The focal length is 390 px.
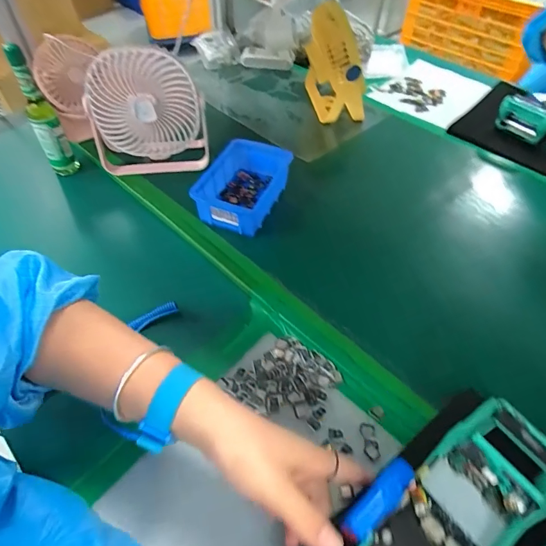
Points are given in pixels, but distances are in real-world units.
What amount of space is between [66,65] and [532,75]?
3.142ft

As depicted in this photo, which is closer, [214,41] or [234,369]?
[234,369]

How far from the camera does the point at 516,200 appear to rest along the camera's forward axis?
0.692 meters

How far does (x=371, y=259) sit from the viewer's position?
791 mm

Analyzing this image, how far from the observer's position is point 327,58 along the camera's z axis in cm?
64.5

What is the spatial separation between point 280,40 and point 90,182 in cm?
46.0

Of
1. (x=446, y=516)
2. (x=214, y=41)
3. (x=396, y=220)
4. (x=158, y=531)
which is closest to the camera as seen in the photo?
(x=446, y=516)

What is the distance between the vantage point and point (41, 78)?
22.61 inches

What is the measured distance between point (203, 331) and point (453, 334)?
605 millimetres

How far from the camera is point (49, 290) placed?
28.7 cm

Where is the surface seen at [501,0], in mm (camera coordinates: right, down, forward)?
(962, -1142, 1632)

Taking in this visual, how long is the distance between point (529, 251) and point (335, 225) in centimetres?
36.9

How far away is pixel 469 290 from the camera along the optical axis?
0.802 meters

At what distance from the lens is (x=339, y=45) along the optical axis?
59.7cm

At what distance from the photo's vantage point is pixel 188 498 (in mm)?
362

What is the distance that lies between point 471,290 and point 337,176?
0.378 meters

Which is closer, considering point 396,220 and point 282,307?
point 282,307

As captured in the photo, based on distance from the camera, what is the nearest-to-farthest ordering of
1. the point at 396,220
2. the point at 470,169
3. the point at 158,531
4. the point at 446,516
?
1. the point at 446,516
2. the point at 158,531
3. the point at 470,169
4. the point at 396,220

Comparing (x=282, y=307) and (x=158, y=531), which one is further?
(x=282, y=307)

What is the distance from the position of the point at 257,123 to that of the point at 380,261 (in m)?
0.361

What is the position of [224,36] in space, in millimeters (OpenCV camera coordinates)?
(-103, -503, 825)

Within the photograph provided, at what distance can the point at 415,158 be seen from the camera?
0.679 metres

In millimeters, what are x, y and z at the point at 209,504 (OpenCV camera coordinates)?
(-59, 213, 358)
